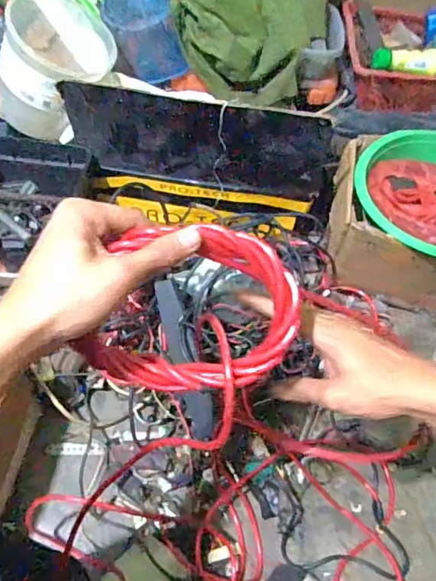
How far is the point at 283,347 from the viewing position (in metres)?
0.352

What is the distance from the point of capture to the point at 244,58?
2.596 ft

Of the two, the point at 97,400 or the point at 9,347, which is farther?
the point at 97,400

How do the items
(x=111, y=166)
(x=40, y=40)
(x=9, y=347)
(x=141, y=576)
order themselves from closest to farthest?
(x=9, y=347) → (x=141, y=576) → (x=111, y=166) → (x=40, y=40)

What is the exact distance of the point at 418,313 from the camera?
36.29 inches

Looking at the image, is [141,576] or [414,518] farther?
[414,518]

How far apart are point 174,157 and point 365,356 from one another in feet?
1.797

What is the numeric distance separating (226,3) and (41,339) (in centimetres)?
75.3

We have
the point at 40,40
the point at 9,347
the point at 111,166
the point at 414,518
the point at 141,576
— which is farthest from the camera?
the point at 40,40

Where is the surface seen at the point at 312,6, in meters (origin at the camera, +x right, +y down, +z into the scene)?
(0.165, -0.497, 0.856)

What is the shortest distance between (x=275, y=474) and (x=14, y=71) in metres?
0.725

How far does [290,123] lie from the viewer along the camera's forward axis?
0.796 meters

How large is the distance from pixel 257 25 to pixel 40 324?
0.742 metres

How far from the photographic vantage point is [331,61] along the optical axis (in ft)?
2.859

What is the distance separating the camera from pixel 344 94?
905mm

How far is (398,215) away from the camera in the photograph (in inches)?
30.35

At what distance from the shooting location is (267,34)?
0.830 metres

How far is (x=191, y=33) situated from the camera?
81.4cm

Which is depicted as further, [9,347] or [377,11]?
[377,11]

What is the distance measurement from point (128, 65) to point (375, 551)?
86.7cm

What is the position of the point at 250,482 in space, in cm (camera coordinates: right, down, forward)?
(4.7, 28.3, 74.1)

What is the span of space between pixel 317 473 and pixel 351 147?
0.544 metres

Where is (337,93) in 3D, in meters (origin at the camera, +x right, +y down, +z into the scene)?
(0.219, -0.364, 0.910)
